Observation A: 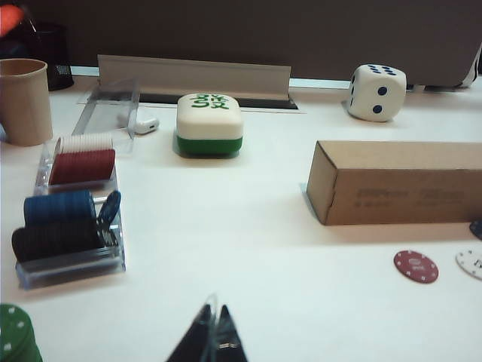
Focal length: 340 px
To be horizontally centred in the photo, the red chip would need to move left.
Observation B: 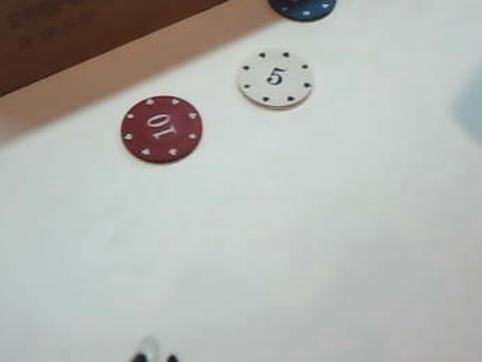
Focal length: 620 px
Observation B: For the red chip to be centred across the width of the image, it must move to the right.
